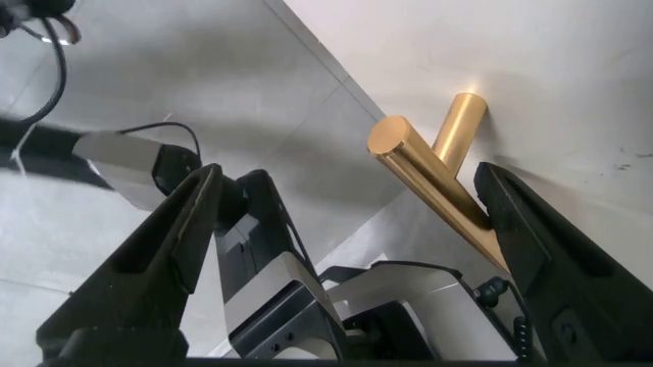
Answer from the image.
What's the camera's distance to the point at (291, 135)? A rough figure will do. 75 centimetres from the camera.
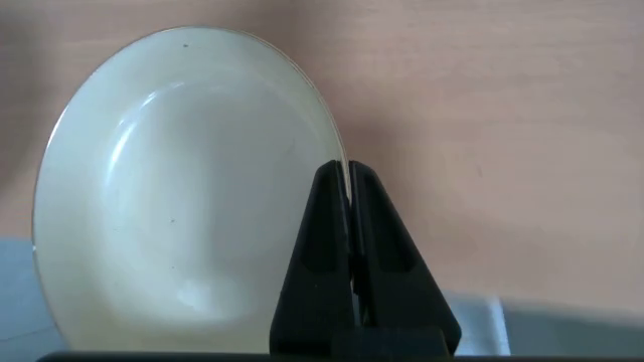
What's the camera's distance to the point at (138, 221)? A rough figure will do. 17 centimetres from the camera.
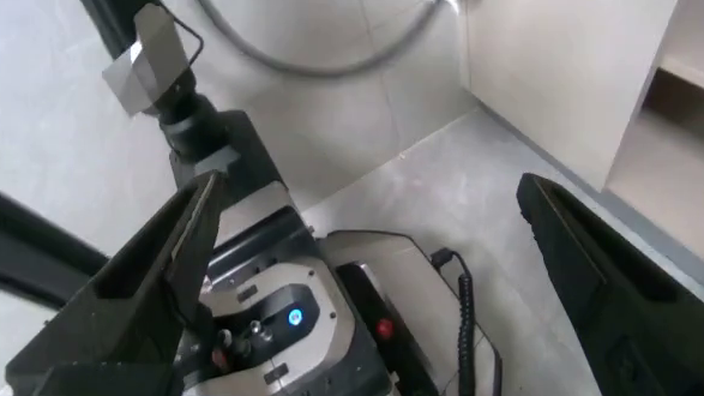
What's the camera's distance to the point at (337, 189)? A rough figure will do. 113 centimetres from the camera.
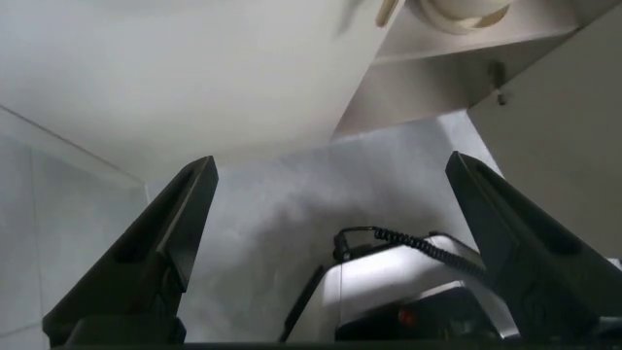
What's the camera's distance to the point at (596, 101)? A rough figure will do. 52 centimetres from the camera.
